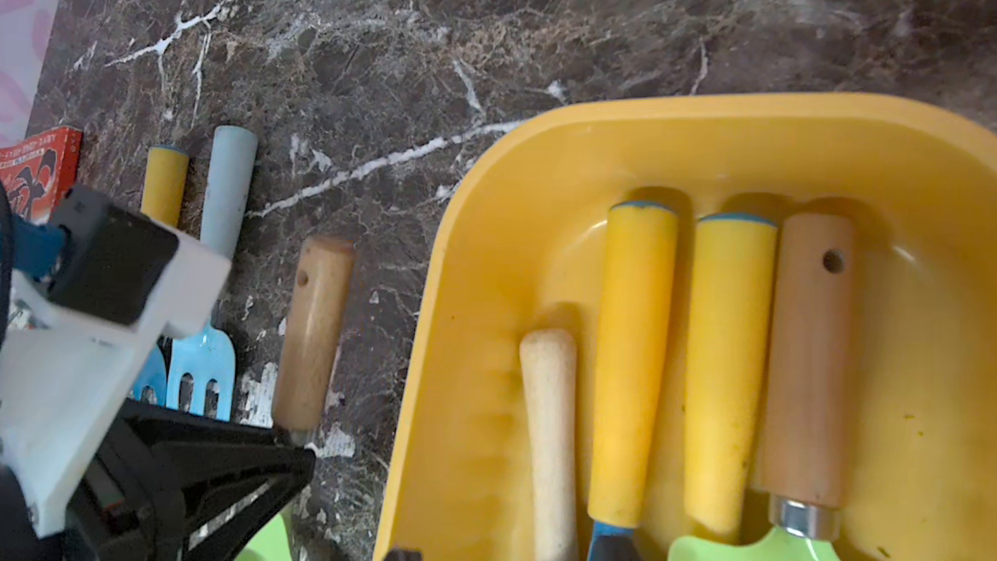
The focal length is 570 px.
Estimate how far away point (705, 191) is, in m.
0.20
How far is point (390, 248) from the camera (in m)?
0.30
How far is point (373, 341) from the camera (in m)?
0.29
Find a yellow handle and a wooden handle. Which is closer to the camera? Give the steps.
Yellow handle: at (642, 226), depth ≈ 20.0 cm
Wooden handle: at (329, 255), depth ≈ 24.3 cm
Depths: 20.0 < 24.3
Answer: yellow handle
